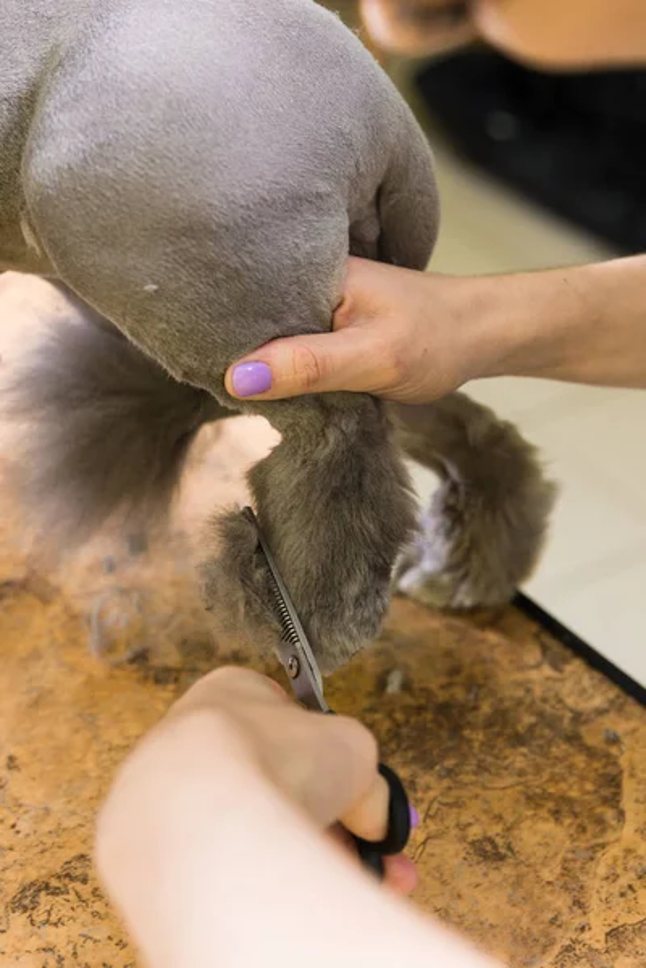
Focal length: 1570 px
Which is nearest the camera out of the spot at (139, 420) and the scissors?
The scissors
distance from camera to the spot at (68, 62) (cm)?
56.9 centimetres
Give the depth of the spot at (629, 639) relative to the camera. [cm]
80.4 centimetres
The spot at (472, 336) is how far from the camera (cm)?
68.3 centimetres
Please give distance of the spot at (68, 62) from the scissors seen at (317, 702). [cm]
26.0 centimetres
how far apart the spot at (139, 420) and the spot at (472, 336)
[cm]
15.8 centimetres
